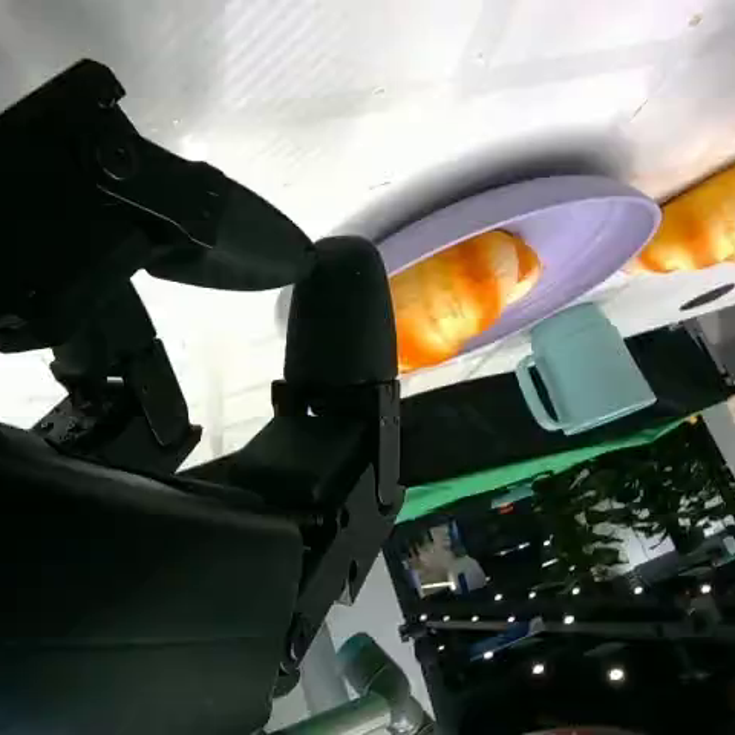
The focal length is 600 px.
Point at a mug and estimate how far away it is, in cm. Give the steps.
Location: (594, 383)
Opposite edges: (525, 398), (625, 348)
Apparent size = sqrt((625 - 525)**2 + (398 - 348)**2) = 112 px
Real size ~ 9.1 cm
Distance = focal length * real size / apparent size = 600 * 9.1 / 112 = 48.8 cm
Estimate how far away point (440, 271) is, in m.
0.27
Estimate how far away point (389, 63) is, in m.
0.17
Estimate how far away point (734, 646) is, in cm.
369.8
